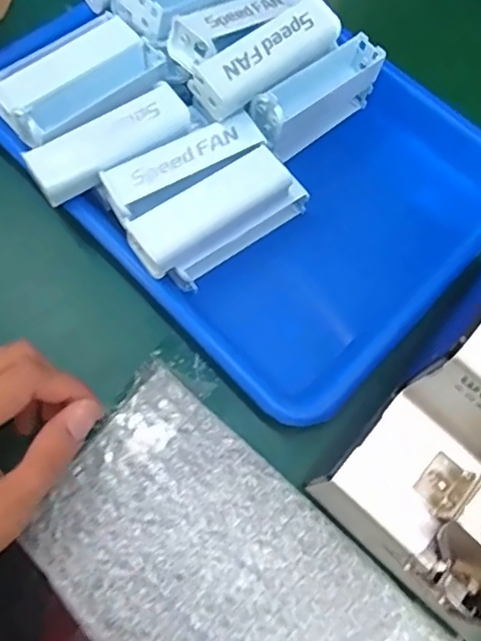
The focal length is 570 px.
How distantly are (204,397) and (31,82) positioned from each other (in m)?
0.225

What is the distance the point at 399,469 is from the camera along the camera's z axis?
0.267m

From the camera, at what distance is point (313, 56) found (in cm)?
36.0

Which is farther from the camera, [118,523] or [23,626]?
[23,626]

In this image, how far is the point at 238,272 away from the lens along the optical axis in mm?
381

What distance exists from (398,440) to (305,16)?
26.2cm

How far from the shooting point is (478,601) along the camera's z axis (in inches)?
9.99

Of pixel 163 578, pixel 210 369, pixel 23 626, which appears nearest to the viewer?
pixel 163 578

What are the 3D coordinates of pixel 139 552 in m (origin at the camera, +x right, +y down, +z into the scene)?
(-0.053, 0.121, 0.319)

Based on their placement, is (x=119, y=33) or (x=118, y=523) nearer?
(x=118, y=523)

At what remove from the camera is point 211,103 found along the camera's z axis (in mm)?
344

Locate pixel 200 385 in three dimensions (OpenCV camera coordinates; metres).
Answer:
(-0.023, 0.037, 0.353)

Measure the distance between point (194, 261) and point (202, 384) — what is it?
75mm

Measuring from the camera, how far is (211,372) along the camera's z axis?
0.356 meters

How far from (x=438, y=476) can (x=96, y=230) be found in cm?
24.0

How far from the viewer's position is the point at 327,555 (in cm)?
32.6

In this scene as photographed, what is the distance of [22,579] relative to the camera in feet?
1.753

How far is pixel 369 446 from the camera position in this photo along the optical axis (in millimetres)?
269

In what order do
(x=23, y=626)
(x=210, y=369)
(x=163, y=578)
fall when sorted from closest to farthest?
1. (x=163, y=578)
2. (x=210, y=369)
3. (x=23, y=626)

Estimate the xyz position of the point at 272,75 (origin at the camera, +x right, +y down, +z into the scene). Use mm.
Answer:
(21, -157, 348)

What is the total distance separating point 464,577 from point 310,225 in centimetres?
23.0

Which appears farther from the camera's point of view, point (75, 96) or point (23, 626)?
point (23, 626)

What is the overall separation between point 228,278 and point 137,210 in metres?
0.080
